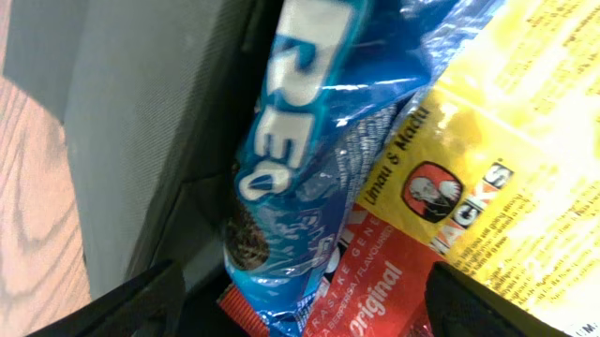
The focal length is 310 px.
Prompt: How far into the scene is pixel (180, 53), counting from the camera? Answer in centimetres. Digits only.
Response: 8.4

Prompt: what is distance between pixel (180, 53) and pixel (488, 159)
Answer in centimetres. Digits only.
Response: 9.2

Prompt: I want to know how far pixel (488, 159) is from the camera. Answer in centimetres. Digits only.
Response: 8.6

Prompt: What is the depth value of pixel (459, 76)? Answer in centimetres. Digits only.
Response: 8.5

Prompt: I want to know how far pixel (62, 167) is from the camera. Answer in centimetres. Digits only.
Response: 23.4

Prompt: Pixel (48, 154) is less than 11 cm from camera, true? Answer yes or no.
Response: no

